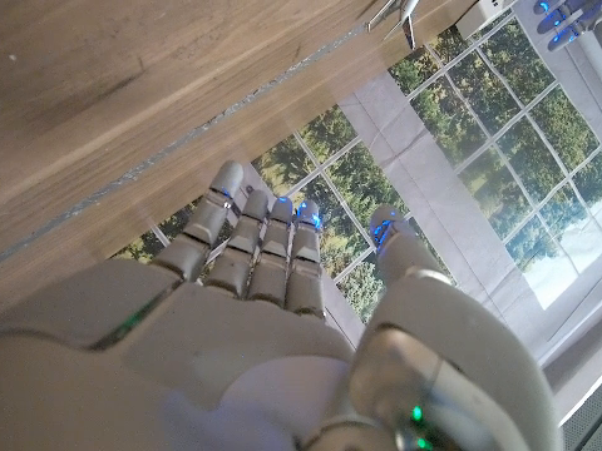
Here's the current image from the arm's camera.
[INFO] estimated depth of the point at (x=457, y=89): 0.664 m
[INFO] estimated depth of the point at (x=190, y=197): 0.504 m
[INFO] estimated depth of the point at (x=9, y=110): 0.150 m
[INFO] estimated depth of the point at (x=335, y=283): 0.588 m
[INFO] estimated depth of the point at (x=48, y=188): 0.226 m
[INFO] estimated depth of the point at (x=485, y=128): 0.666 m
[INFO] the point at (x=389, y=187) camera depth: 0.617 m
